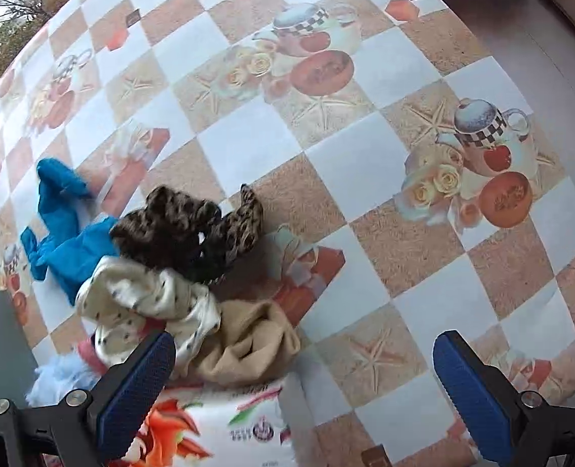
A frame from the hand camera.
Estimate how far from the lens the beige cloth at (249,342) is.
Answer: I'd estimate 7.1 in.
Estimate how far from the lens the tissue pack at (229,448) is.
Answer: I'd estimate 6.2 in.
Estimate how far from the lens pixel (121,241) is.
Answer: I'd estimate 5.9 in.
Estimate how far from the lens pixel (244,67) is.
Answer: I'd estimate 9.4 in.
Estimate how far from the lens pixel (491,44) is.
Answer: I'd estimate 28.0 in.
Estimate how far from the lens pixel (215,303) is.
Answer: I'd estimate 7.0 in.
